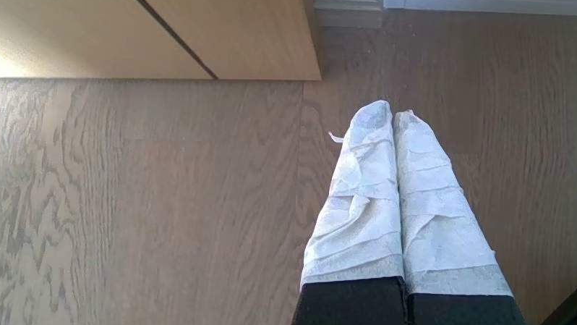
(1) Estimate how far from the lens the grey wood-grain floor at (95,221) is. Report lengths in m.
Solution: approx. 0.755 m
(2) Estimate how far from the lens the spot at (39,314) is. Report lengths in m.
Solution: approx. 0.748 m
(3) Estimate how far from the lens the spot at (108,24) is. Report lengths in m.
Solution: approx. 0.554 m
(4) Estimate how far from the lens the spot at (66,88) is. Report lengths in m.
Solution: approx. 0.785 m
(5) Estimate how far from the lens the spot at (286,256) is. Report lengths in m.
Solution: approx. 0.714 m
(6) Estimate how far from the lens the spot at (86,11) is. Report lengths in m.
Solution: approx. 0.528 m
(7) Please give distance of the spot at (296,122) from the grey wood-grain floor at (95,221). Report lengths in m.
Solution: approx. 0.337 m
